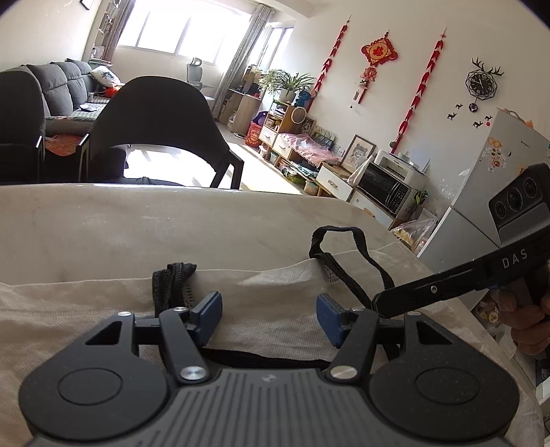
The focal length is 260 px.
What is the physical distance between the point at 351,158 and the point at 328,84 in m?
1.09

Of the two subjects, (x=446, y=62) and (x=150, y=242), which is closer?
(x=150, y=242)

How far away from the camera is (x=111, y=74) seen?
2163 mm

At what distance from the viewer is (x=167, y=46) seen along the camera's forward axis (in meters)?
3.33

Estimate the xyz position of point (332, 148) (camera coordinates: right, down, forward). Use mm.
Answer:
(739, -1034, 2788)

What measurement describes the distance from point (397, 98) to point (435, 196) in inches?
41.22

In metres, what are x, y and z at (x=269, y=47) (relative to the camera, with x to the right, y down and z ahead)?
(0.014, -3.601, 3.872)

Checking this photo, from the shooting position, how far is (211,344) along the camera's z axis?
0.445 ft

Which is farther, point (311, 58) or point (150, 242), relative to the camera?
point (311, 58)

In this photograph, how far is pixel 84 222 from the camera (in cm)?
17.7

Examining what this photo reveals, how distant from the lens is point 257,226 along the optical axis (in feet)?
0.91

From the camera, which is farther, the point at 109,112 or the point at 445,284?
the point at 109,112

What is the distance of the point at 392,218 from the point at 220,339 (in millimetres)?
2061

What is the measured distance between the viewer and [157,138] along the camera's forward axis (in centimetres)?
82.1

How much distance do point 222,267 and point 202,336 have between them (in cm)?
10.6

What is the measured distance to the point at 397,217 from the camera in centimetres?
188.9

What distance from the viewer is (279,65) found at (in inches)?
137.28

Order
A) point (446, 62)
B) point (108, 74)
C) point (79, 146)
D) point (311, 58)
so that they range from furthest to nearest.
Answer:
1. point (311, 58)
2. point (108, 74)
3. point (446, 62)
4. point (79, 146)

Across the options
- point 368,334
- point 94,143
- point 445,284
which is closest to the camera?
point 368,334

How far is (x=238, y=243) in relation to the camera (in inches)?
9.41

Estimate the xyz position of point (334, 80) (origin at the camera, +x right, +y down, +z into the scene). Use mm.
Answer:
(805, -1933, 2650)

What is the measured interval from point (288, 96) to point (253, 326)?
11.527ft

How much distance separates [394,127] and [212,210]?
248.2cm
